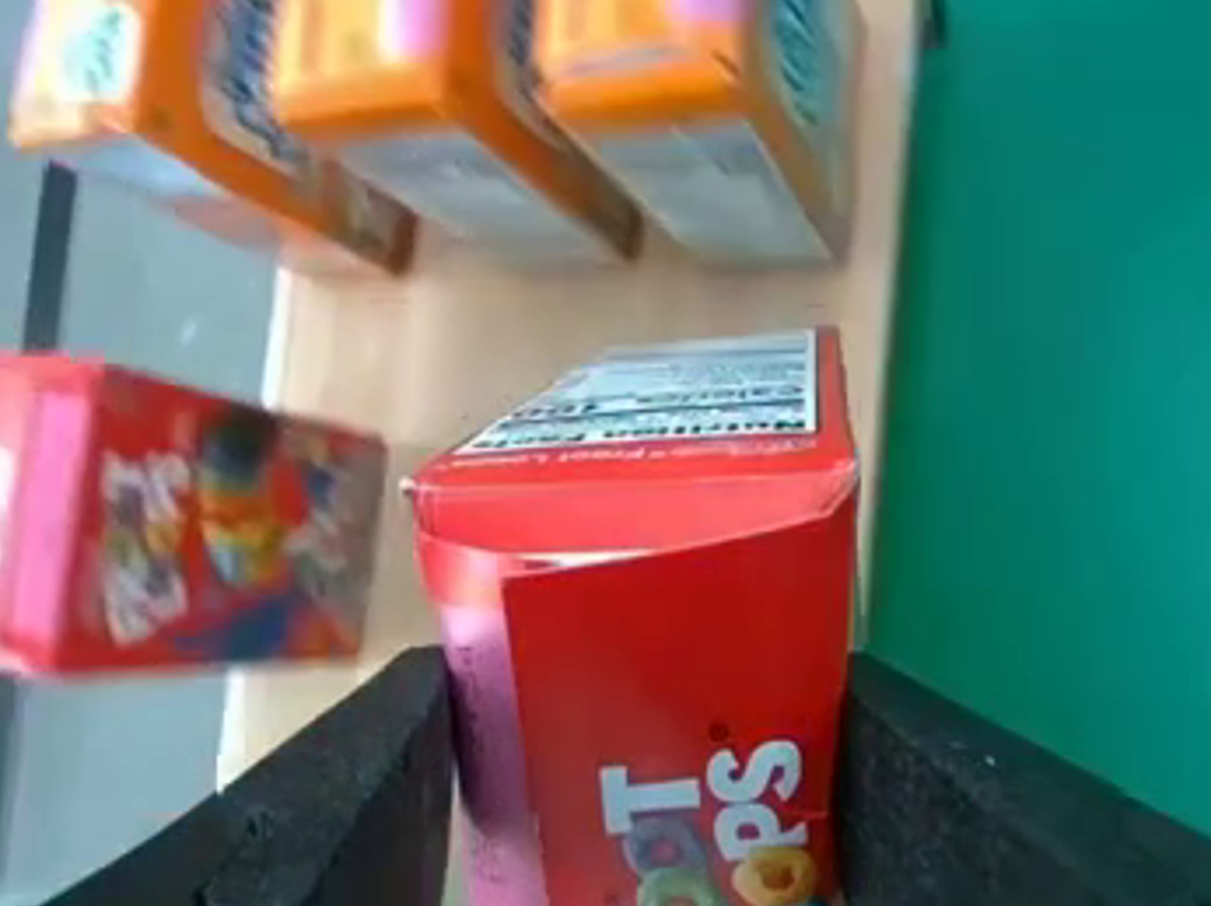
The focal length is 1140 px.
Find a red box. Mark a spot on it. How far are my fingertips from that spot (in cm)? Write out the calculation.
Where the fingertips would meet: pixel (640, 699), depth: about 11.0 cm
Red box: pixel (162, 526), depth: about 27.7 cm
Forward = object depth - fingertip depth = 27.7 - 11.0 = 16.7 cm
Right of the fingertips: about -10.1 cm
Down from the fingertips: about -1.3 cm
Total distance = sqrt(forward^2 + right^2 + down^2) = sqrt(16.7^2 + (-10.1)^2 + (-1.3)^2) = 19.6 cm
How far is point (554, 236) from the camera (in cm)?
30.7
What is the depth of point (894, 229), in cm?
30.4
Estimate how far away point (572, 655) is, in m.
0.092
